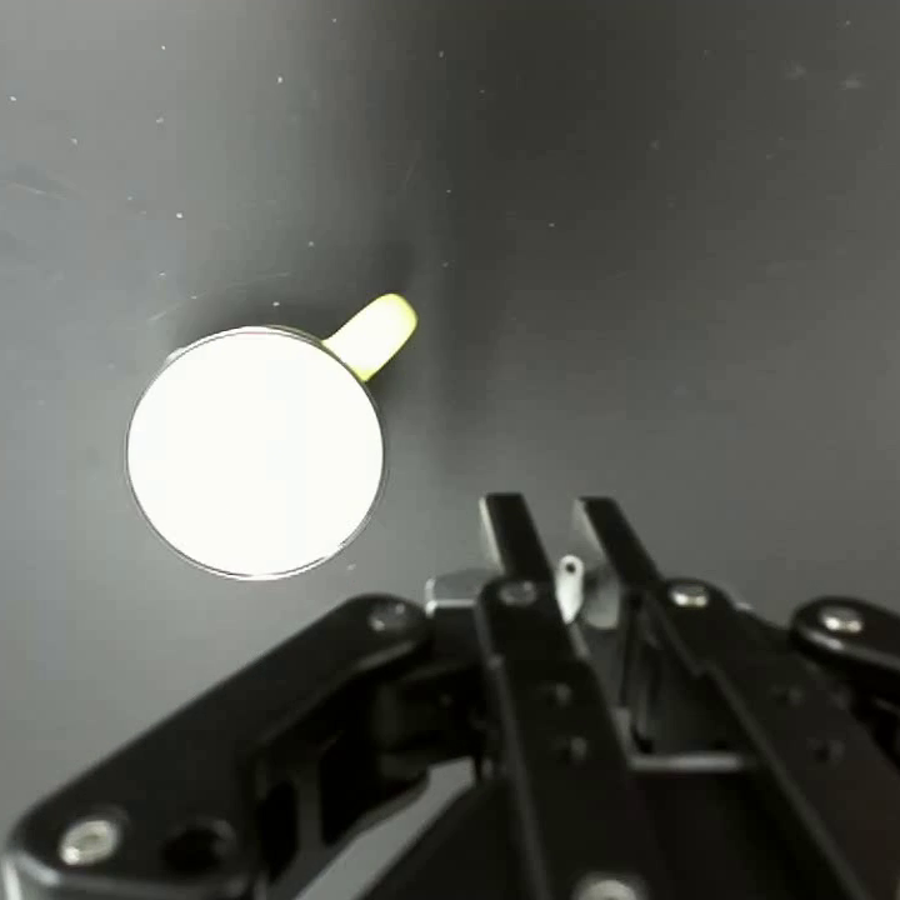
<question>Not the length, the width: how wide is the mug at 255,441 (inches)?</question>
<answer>3.7 inches</answer>
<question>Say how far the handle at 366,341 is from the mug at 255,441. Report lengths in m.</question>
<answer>0.056 meters</answer>
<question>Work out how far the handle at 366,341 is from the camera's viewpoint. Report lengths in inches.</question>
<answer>13.6 inches</answer>
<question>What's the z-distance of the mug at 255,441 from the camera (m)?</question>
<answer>0.337 meters</answer>
